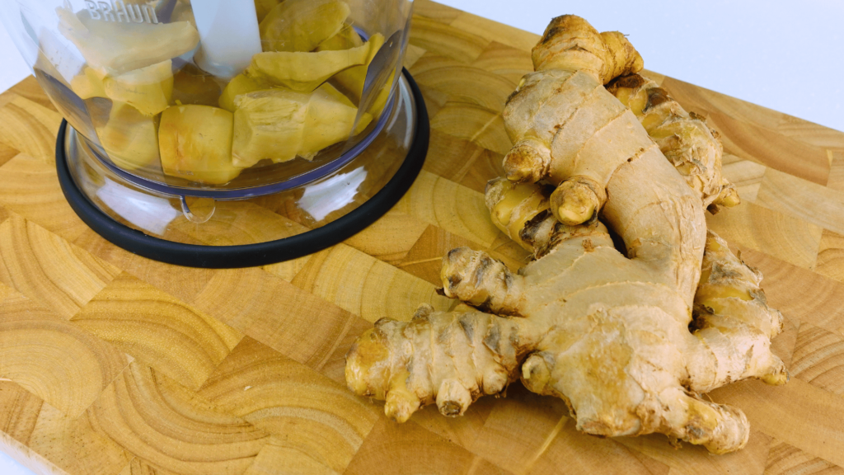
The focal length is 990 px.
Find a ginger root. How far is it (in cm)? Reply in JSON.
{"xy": [579, 272], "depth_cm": 29.9}
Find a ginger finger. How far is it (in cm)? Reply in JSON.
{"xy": [437, 360], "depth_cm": 29.1}
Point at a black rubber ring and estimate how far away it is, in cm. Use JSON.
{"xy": [250, 249], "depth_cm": 33.8}
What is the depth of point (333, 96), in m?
0.329
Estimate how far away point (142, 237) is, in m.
0.340
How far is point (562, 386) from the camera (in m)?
0.285
